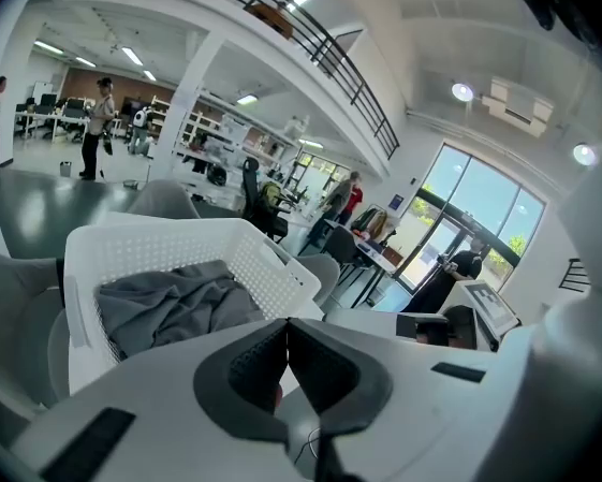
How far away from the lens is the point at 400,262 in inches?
171.86

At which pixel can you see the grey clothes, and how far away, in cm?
(177, 307), 22.5 cm

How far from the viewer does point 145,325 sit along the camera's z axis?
0.16 meters

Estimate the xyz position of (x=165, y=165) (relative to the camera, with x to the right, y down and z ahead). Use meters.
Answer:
(-1.924, -1.085, 1.749)

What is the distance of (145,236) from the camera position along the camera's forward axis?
212 mm

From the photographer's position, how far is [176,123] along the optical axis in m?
1.51

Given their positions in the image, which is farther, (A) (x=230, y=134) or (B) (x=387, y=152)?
(B) (x=387, y=152)

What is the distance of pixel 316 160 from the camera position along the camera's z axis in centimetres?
675.1

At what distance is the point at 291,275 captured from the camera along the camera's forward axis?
1.189 ft

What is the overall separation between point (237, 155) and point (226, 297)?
2.67 m

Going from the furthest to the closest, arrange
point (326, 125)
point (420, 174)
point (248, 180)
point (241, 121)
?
point (420, 174) > point (326, 125) > point (241, 121) > point (248, 180)

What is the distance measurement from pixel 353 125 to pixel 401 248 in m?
3.56

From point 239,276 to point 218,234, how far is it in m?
0.14

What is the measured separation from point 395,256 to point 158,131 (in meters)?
9.15

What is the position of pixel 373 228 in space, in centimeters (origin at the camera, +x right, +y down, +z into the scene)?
(213.6, -36.9, 457.0)

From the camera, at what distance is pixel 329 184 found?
6262 millimetres

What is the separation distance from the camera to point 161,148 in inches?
61.72

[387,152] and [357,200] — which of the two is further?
[387,152]
